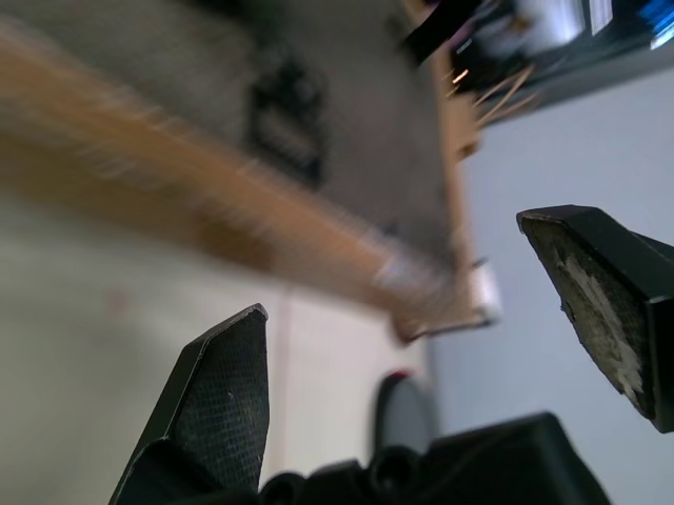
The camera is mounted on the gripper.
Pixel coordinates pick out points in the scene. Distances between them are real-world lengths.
### How far is the spot at (541, 247) away from the spot at (651, 288)?
0.035 m

### Quick one: depth of the spot at (651, 288)?
0.060 m

### Report the depth value at the spot at (239, 477).
0.079 m

### is the camera less than 0.049 m away from the spot at (599, 303)
no

### depth check: the spot at (638, 303) vs the spot at (541, 247), which is farther
the spot at (541, 247)

### I'm wondering how far the spot at (565, 273) is from the spot at (239, 477).
0.077 m

### depth from camera for the spot at (580, 276)
0.077 m

### Straight-line distance, the spot at (580, 276) to the spot at (638, 303)?
0.018 m

